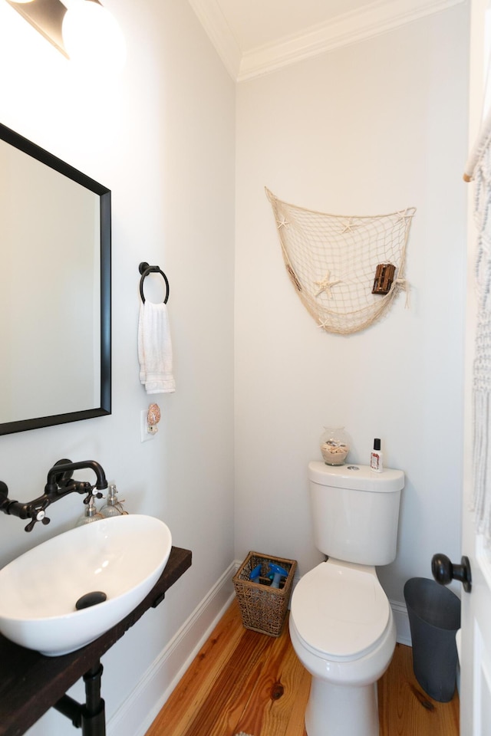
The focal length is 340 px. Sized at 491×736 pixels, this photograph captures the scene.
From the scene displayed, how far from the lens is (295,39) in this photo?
5.70ft

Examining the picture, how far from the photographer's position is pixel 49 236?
2.93 ft

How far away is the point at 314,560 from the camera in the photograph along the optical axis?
5.84 ft

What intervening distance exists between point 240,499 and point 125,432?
1.03 meters

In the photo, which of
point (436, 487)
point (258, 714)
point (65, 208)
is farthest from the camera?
point (436, 487)

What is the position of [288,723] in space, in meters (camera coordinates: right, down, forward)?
(0.16, 1.31, 1.25)

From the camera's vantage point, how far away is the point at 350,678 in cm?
103

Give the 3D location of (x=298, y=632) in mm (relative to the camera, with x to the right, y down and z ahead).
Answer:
(179, 892, 1141)

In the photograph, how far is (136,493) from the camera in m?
1.20

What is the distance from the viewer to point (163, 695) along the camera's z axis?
51.6 inches

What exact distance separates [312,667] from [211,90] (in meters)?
2.40

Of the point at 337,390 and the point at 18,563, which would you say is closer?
the point at 18,563

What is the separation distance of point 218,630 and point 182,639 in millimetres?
310

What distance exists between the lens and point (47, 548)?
2.66ft

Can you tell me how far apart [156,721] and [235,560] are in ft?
2.60

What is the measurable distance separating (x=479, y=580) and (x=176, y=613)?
126cm

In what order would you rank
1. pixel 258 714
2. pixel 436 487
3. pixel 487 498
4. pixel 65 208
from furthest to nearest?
pixel 436 487 → pixel 258 714 → pixel 65 208 → pixel 487 498

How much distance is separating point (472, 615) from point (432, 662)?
1037 mm

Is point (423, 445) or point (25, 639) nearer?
point (25, 639)

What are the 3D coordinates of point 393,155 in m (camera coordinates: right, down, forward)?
(0.70, -1.00, 1.60)

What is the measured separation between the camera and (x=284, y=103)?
1808mm

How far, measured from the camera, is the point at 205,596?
1.66 m

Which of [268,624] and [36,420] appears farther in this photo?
[268,624]
